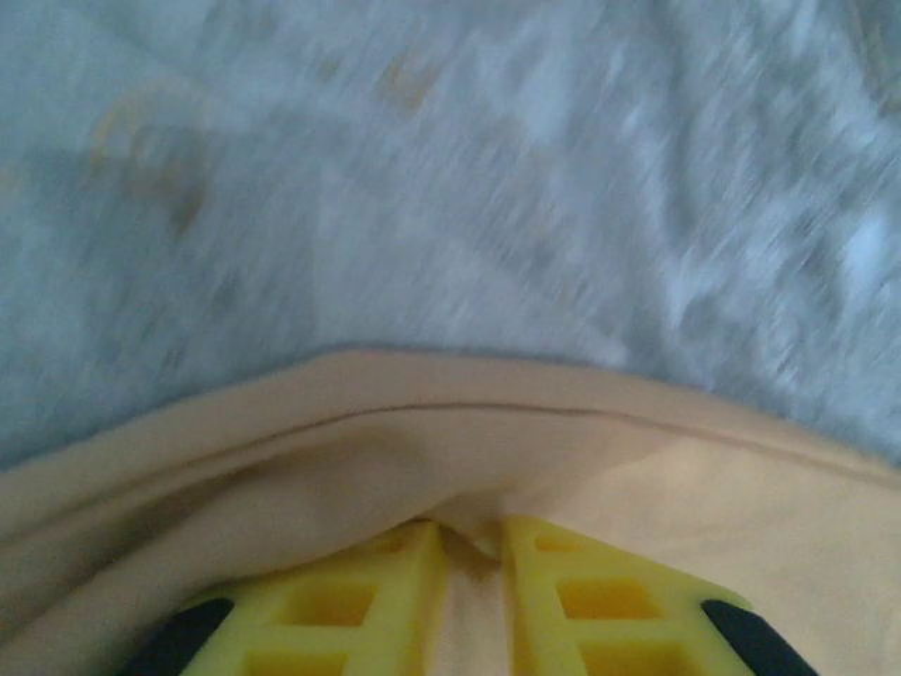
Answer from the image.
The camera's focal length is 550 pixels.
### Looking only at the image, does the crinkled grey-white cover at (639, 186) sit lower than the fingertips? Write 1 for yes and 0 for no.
0

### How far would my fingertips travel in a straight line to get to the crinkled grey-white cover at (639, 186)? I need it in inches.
around 2.7 inches

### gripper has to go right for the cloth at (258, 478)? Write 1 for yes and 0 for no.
0

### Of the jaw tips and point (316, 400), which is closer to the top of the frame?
point (316, 400)

